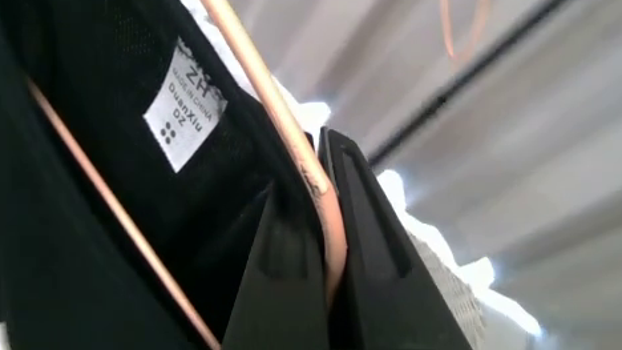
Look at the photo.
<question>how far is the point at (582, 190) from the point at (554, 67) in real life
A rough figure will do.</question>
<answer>~0.4 m.</answer>
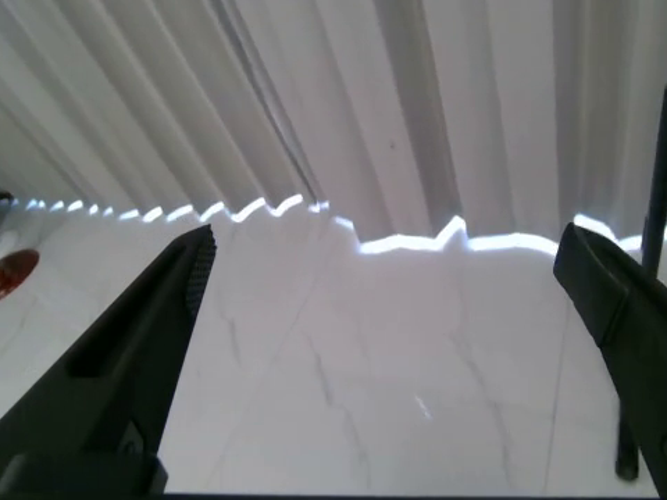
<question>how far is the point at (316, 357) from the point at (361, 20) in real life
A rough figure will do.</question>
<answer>~0.9 m.</answer>
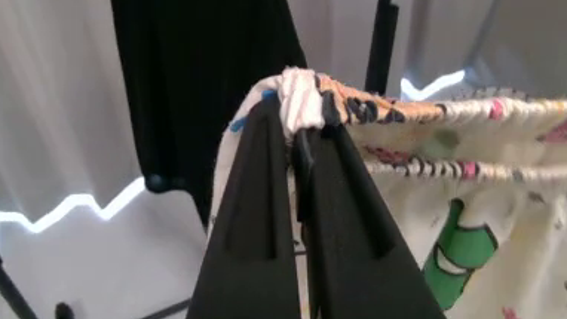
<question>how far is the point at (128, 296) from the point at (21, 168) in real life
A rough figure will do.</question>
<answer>~0.4 m.</answer>
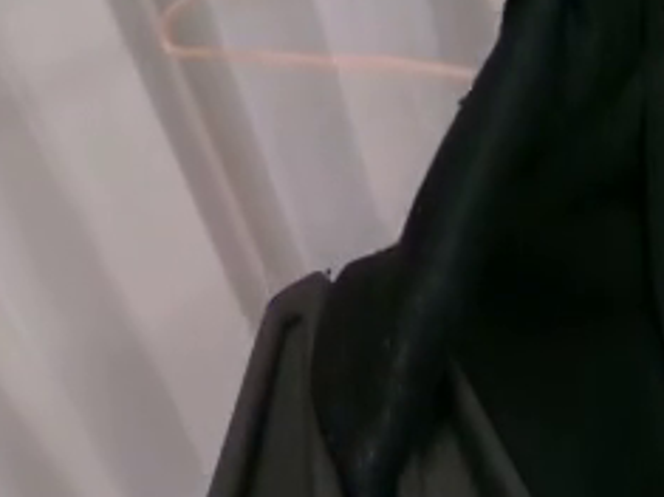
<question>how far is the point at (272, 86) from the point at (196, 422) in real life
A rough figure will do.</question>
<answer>~0.5 m.</answer>
